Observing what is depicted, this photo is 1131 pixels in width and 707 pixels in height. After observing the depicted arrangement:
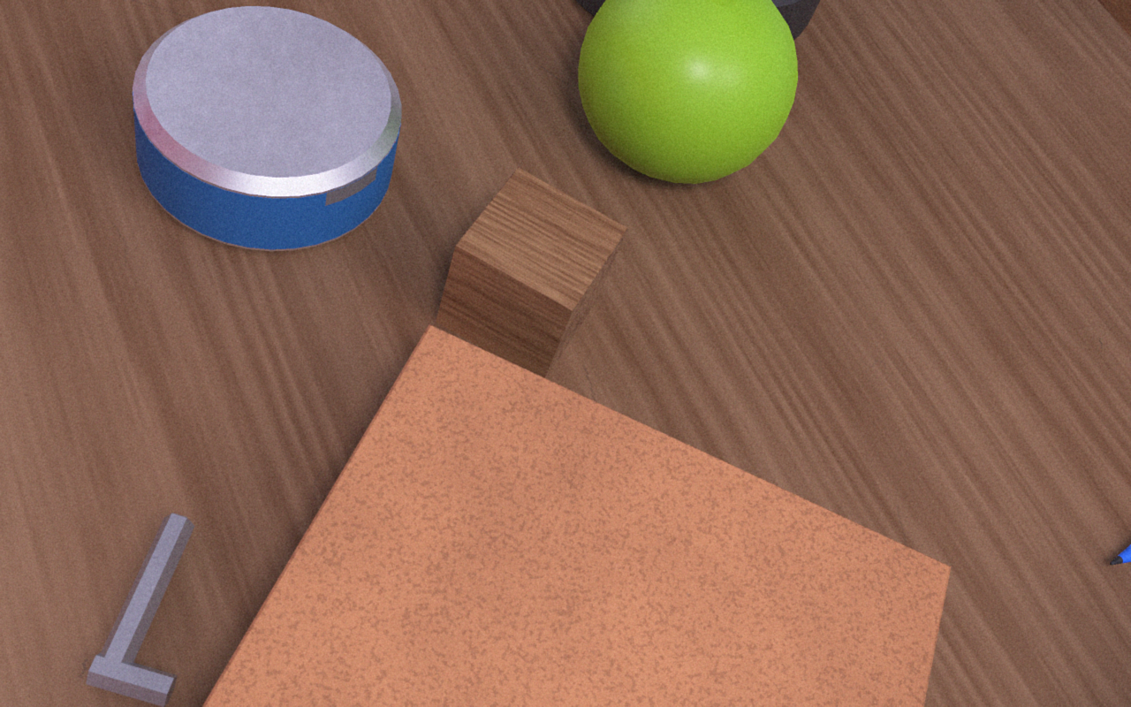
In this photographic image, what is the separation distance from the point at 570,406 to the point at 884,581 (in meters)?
0.10

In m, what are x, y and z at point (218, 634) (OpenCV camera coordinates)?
(-0.093, 0.075, 0.328)

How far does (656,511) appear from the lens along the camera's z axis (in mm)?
335

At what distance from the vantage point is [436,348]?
34.8 centimetres

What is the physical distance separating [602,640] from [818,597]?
0.208 ft

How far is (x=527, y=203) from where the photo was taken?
38.6 cm

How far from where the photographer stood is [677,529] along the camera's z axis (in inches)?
13.12

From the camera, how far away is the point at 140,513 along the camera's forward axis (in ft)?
1.12

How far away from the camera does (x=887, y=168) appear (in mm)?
499

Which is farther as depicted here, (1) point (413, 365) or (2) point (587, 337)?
(2) point (587, 337)

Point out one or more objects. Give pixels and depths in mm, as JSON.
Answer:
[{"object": "cube", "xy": [528, 272], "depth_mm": 371}]

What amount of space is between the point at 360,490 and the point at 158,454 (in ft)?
0.24

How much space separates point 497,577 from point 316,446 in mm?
84

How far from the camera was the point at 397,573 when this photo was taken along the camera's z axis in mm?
307

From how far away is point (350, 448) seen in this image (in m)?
0.37

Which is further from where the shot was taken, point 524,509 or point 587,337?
point 587,337

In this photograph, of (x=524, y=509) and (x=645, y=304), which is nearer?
(x=524, y=509)

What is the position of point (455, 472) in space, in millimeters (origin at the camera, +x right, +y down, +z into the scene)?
(-29, 32, 327)
